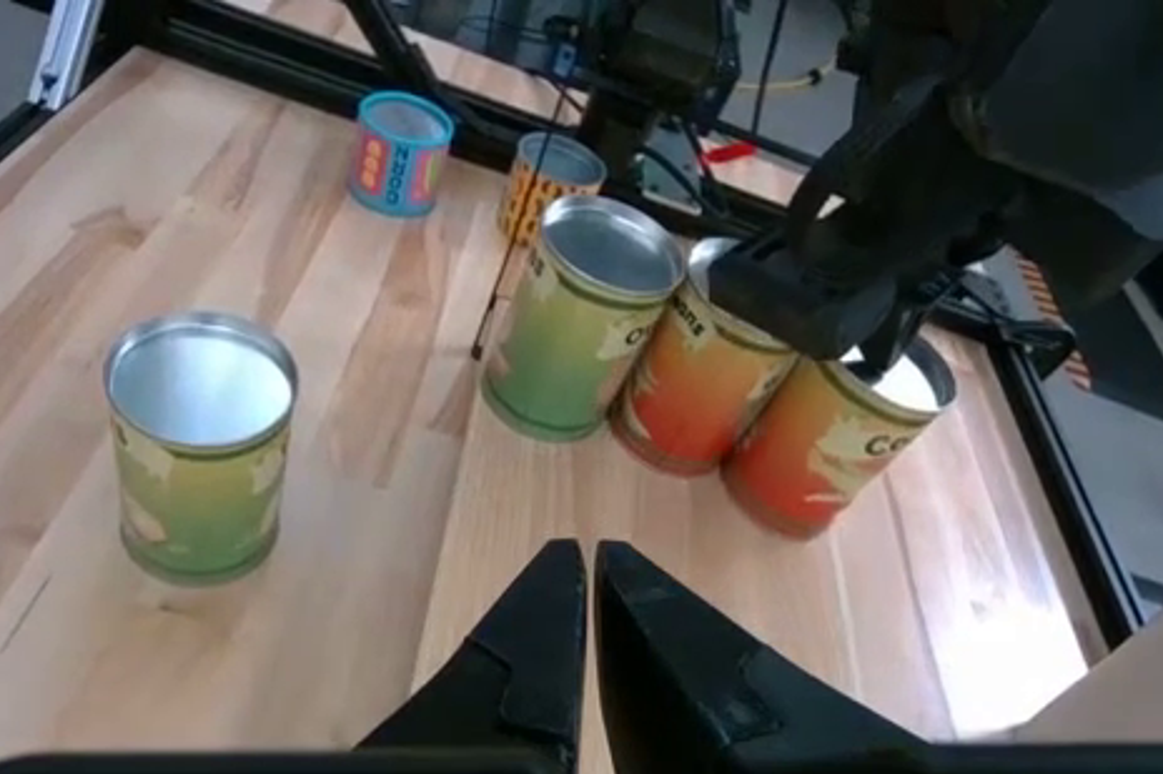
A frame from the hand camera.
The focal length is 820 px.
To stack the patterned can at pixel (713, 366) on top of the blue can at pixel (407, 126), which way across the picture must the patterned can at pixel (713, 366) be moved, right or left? left
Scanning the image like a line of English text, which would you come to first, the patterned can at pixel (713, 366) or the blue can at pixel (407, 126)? the blue can
